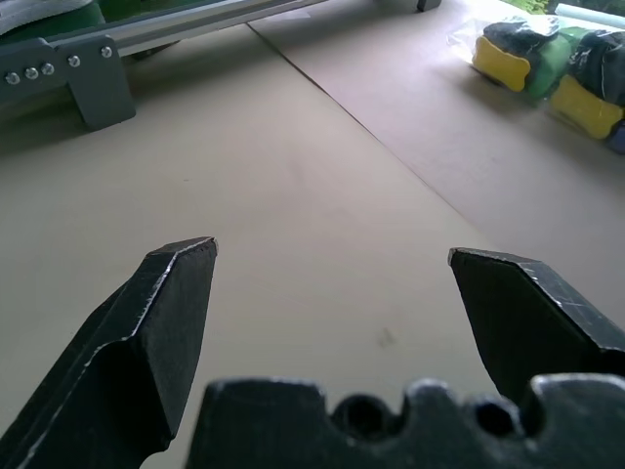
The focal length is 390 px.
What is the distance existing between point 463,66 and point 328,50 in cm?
15.4

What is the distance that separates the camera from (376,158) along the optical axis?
0.316 metres

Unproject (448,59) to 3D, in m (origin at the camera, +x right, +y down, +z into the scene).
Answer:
(0.163, -0.202, 0.445)

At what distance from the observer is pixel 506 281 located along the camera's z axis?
78 mm

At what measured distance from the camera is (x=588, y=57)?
33.4cm

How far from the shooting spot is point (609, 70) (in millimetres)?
322

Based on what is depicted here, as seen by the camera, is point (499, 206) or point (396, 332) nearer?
point (396, 332)

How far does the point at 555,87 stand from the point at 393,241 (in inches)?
10.35

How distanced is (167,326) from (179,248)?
0.020 metres

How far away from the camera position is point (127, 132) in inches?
12.14

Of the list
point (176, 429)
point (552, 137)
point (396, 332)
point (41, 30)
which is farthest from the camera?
point (552, 137)

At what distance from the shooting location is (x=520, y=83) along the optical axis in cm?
38.5

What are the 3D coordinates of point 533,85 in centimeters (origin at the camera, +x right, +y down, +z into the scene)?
(22.5, -14.8, 38.2)

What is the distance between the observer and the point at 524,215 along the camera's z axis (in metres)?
0.284

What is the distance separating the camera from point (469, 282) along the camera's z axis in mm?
95

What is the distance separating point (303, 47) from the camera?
42.8 cm

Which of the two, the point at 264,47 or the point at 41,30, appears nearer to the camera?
the point at 41,30

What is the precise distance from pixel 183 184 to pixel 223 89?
0.437 feet

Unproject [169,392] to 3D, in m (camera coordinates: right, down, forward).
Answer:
(-0.024, 0.028, 0.067)

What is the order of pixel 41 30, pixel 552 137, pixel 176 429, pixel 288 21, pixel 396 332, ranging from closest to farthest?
pixel 176 429, pixel 396 332, pixel 41 30, pixel 552 137, pixel 288 21

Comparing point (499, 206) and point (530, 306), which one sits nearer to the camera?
point (530, 306)

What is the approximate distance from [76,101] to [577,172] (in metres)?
0.404

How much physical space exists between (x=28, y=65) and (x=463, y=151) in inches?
12.99
